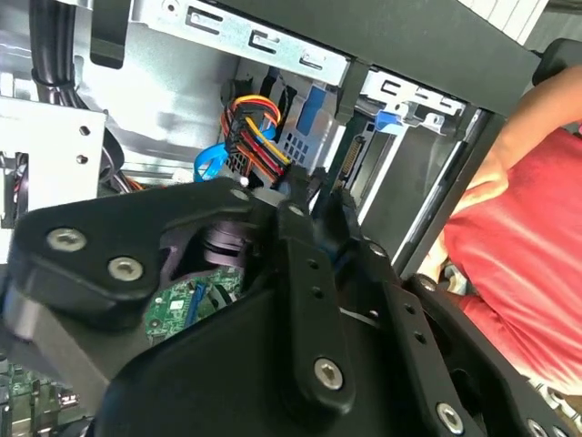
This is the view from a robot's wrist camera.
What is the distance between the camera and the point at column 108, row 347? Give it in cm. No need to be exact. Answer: Roughly 6 centimetres.
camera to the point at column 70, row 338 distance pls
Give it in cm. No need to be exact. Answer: Roughly 6 centimetres.
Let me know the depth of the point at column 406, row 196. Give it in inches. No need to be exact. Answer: Roughly 10 inches.
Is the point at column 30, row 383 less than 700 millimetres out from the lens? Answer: Yes.
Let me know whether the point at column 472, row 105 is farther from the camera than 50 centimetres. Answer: No.
